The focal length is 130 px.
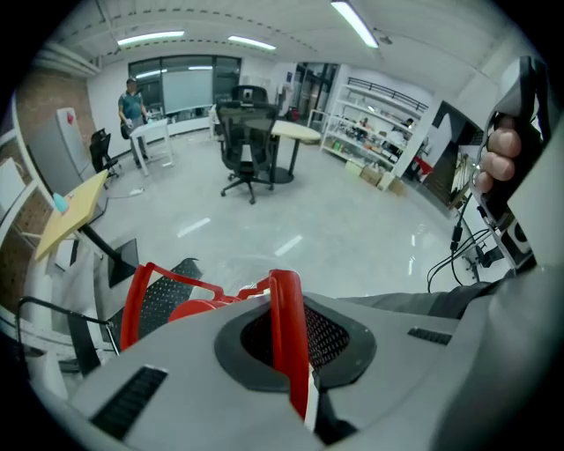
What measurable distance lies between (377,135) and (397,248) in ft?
8.310

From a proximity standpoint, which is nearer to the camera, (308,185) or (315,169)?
(308,185)

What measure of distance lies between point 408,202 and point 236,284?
4003 mm

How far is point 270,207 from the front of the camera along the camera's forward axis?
1.578m

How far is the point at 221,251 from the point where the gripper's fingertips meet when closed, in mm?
1165

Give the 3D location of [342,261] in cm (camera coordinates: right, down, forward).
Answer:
(56.2, 35.8, 125.9)

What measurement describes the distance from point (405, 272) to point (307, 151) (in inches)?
132.36

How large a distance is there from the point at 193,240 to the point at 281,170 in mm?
1735

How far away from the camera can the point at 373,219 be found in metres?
1.815

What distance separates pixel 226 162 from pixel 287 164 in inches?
59.21

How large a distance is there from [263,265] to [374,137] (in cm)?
400.0

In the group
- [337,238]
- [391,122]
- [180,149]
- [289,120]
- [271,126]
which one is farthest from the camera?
[289,120]

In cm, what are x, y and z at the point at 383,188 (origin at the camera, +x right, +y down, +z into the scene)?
(220.1, -84.8, 257.7)

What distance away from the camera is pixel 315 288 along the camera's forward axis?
41.07 inches

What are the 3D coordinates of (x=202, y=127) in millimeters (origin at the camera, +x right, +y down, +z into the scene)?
(-2946, -3457, 3613)

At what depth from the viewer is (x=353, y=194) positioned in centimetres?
219.1

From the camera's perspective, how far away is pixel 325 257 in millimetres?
1256

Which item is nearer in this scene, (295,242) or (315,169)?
(295,242)

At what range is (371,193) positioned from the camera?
93.98 inches

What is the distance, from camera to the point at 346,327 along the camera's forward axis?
7.3 cm

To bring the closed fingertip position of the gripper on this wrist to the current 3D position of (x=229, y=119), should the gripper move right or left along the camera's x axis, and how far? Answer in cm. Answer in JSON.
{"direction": "left", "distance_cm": 47.6}

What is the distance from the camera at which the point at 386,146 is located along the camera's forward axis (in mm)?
2492

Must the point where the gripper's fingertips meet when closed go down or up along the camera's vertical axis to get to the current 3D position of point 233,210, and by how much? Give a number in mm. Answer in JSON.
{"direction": "up", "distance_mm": 228}

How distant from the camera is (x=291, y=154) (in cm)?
287.7

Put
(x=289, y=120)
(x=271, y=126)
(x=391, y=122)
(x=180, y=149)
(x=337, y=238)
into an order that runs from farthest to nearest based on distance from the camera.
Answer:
(x=289, y=120) → (x=180, y=149) → (x=391, y=122) → (x=337, y=238) → (x=271, y=126)

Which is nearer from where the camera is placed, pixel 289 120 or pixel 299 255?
pixel 299 255

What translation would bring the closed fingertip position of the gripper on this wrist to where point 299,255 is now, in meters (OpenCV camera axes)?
(0.113, 0.223, 1.119)
